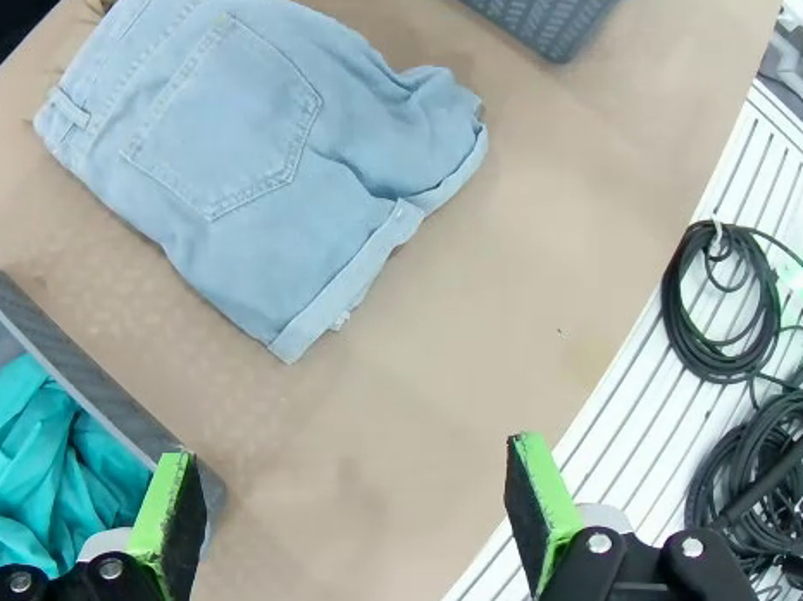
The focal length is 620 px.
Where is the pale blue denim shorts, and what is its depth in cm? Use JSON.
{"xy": [238, 123], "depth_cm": 41.8}
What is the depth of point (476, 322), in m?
0.470
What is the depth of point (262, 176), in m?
0.414
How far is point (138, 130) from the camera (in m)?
0.437
